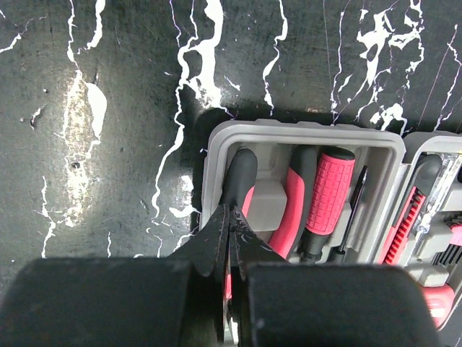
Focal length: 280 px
Gripper fingertips to the screwdriver near (x=329, y=191), straight line: more than 3 cm? (yes/no) -> Yes.
Which lateral direction should the end effector move to get clear of the pliers near (x=289, y=217)? -> Left.
